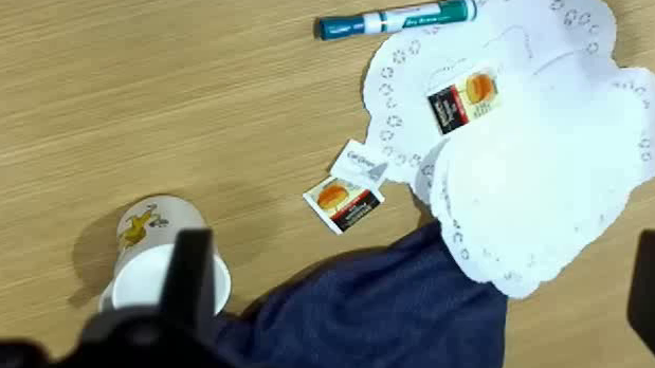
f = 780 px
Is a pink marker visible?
nope
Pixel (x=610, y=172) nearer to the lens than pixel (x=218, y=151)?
nope
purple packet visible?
nope
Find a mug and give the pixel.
(x=155, y=225)
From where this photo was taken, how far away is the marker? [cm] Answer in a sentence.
I'd estimate 61.9 cm.
